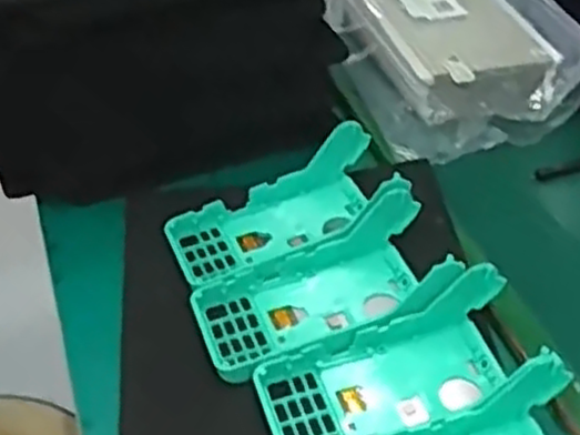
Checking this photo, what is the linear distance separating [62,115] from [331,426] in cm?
32.4

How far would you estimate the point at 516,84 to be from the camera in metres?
0.75

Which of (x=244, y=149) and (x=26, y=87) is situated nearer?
(x=26, y=87)

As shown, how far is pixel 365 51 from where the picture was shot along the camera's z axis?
0.78 m

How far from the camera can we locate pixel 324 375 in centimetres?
52.8

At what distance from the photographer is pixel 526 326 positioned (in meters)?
0.56

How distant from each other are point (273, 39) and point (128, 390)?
1.035 feet

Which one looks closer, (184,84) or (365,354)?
(365,354)

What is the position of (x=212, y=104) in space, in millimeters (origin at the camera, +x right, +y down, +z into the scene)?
(-64, -93, 684)

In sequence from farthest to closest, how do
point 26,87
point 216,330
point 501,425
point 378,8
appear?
1. point 378,8
2. point 26,87
3. point 216,330
4. point 501,425

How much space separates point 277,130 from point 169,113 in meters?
0.10

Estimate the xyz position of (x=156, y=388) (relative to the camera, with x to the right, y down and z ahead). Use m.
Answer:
(-0.085, 0.109, 0.530)

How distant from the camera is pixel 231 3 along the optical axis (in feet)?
2.17

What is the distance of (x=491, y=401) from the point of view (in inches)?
19.35

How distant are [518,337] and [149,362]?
0.24m

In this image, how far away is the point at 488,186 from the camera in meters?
0.68

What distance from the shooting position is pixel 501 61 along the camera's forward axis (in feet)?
2.49

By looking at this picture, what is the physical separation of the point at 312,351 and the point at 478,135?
28.0 cm

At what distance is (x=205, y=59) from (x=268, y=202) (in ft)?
0.42

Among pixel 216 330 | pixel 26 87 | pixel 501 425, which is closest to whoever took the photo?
pixel 501 425

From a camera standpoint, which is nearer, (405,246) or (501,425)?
(501,425)

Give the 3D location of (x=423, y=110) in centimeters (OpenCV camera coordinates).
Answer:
(11.7, -9.4, 72.7)

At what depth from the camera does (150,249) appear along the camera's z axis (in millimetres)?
616
